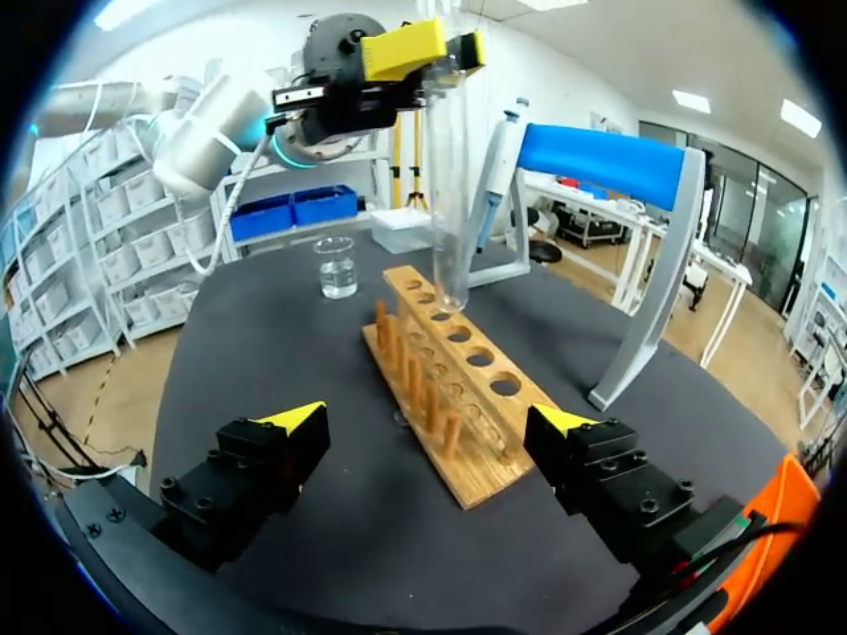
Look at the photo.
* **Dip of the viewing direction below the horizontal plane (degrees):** 35
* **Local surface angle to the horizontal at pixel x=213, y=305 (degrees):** 0
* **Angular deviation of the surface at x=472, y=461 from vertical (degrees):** 88
